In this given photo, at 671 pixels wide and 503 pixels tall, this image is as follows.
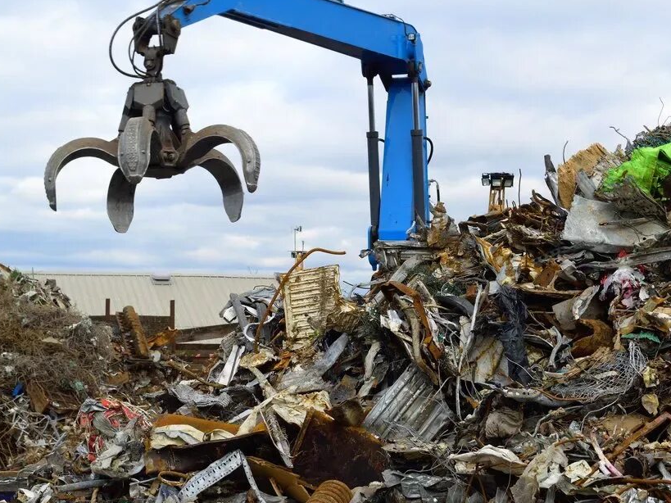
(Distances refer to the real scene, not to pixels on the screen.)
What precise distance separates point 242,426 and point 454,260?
2.84 meters

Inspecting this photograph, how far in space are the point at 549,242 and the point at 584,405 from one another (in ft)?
7.87

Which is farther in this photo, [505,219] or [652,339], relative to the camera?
[505,219]

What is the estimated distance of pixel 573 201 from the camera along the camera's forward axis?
869 cm

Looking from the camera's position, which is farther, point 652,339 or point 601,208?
point 601,208

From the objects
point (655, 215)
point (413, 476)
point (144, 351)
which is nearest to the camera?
point (413, 476)

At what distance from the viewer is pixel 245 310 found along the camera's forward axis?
33.1 ft

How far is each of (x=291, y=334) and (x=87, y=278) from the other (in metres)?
14.3

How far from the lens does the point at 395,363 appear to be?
307 inches

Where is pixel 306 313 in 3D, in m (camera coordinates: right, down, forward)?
(-0.30, 0.63, 9.28)

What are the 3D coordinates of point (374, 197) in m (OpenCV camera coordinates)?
(0.47, -0.66, 10.95)

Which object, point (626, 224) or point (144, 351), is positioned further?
point (144, 351)

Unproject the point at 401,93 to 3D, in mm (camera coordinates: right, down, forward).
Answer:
(814, -1934, 11018)

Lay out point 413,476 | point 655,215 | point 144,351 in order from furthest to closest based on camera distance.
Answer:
point 144,351 > point 655,215 > point 413,476

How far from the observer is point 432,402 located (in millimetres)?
7212

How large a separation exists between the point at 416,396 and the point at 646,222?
2721mm

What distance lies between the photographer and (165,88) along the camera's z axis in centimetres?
725

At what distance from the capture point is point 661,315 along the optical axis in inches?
270

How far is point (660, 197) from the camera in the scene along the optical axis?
813 cm

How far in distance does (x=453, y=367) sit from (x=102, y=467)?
288 centimetres

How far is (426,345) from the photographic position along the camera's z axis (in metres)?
7.28

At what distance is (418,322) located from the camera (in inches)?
294

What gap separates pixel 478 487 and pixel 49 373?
6602 mm
